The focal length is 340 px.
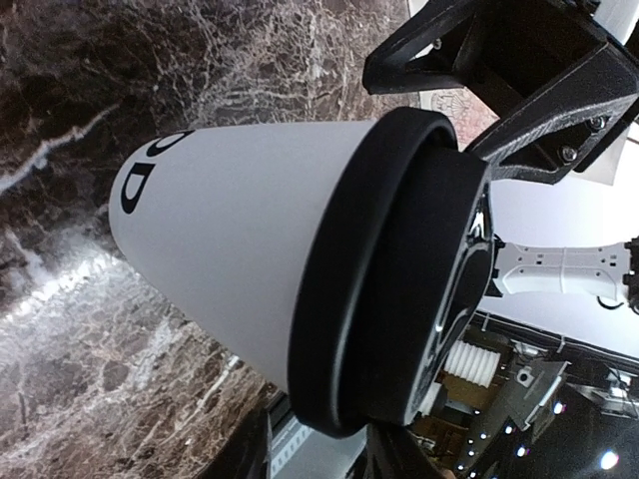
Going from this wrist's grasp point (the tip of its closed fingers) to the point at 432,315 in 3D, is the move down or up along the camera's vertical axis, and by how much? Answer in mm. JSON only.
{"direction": "up", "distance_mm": 40}

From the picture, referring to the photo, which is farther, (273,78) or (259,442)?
(273,78)

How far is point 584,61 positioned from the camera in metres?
0.08

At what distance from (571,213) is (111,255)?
2.397 feet

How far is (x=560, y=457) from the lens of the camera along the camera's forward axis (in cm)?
253.8

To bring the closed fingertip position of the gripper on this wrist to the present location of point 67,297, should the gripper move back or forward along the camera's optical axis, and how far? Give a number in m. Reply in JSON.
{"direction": "forward", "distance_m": 0.018}

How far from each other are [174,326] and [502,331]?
30.70 inches

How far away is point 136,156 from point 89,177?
0.02 meters

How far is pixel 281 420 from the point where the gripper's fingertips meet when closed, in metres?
0.24

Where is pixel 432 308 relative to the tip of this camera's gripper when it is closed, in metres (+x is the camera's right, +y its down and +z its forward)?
(0.019, -0.042, -0.034)

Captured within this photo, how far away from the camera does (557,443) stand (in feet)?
8.72

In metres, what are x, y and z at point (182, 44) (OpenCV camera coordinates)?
(-0.055, -0.084, 0.123)

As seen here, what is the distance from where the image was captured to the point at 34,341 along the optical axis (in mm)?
99

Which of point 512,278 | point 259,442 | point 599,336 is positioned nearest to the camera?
point 259,442

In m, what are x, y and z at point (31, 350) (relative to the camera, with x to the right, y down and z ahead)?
(-0.110, 0.043, 0.098)

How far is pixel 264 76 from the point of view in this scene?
170mm

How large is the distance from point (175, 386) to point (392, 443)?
0.474 feet

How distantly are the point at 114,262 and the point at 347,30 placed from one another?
0.731ft

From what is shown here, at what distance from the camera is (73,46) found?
0.282ft

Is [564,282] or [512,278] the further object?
[512,278]

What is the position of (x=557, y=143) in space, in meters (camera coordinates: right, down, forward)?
(0.104, -0.041, 0.115)

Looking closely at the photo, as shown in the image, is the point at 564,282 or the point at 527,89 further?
the point at 564,282

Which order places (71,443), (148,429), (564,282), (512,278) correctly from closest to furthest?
(71,443) → (148,429) → (564,282) → (512,278)

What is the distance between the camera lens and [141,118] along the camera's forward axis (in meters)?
0.12

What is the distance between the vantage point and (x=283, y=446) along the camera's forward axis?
1.015ft

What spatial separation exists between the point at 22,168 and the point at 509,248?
1.682 ft

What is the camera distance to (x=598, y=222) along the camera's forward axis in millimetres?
508
